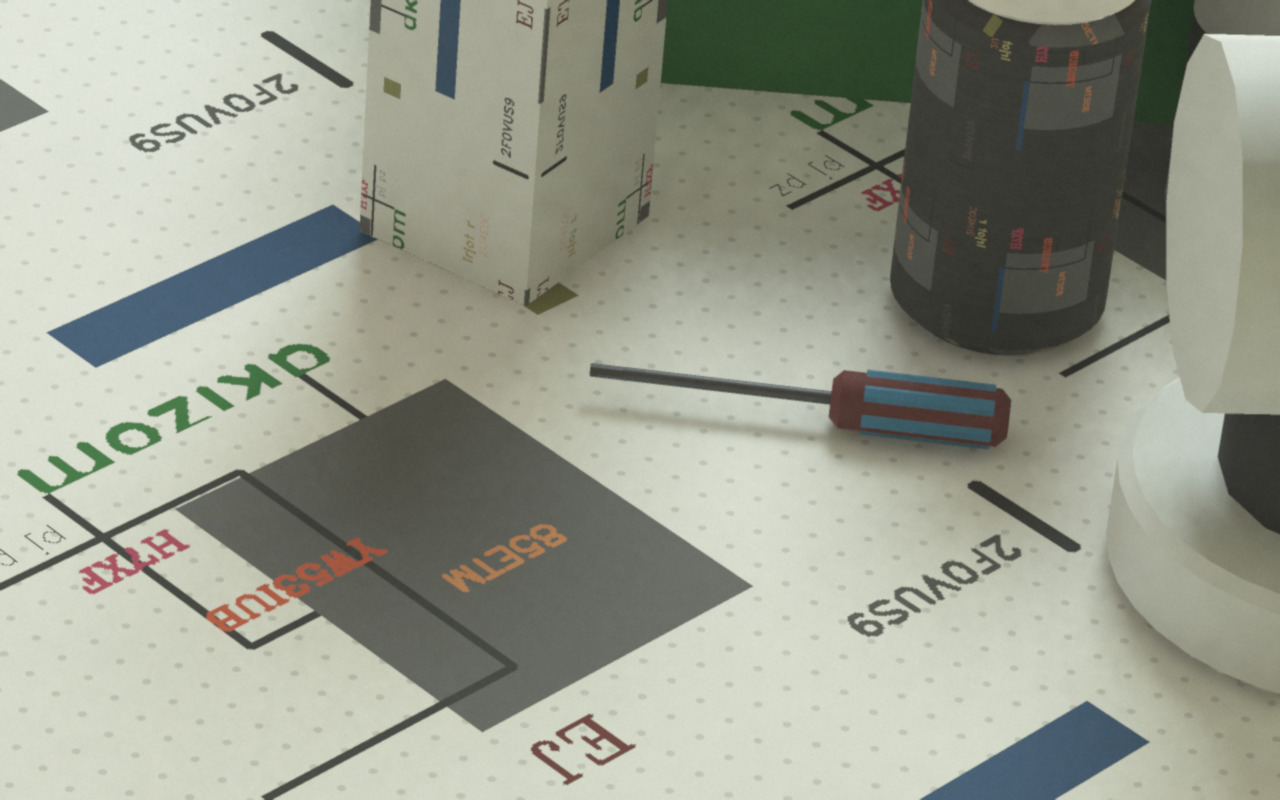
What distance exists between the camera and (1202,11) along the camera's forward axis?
1.660 m

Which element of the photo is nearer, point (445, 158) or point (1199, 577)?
point (1199, 577)

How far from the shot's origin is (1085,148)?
1583 mm

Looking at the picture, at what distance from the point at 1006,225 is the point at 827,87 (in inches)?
6.53

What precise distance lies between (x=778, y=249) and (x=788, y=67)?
95 mm

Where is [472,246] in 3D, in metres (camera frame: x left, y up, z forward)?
(0.052, 0.048, 1.632)

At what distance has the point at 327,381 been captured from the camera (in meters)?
1.591

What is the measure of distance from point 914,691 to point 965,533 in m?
0.079

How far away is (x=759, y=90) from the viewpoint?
5.727 ft

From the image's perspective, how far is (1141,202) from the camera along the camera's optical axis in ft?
5.599

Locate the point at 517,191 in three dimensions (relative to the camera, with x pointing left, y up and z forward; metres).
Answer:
(0.038, 0.064, 1.610)

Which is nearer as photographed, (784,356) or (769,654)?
(769,654)

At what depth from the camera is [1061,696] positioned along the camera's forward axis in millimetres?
1491

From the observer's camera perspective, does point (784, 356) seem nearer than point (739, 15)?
Yes

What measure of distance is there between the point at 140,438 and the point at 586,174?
170 mm

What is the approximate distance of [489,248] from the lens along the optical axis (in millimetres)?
1628

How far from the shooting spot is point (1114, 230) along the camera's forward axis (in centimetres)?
162.1
